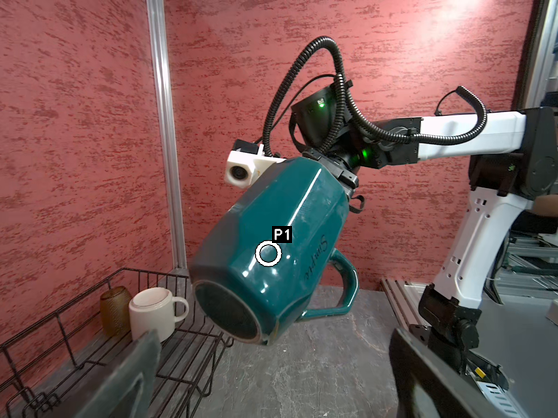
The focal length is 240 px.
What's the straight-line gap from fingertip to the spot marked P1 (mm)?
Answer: 42
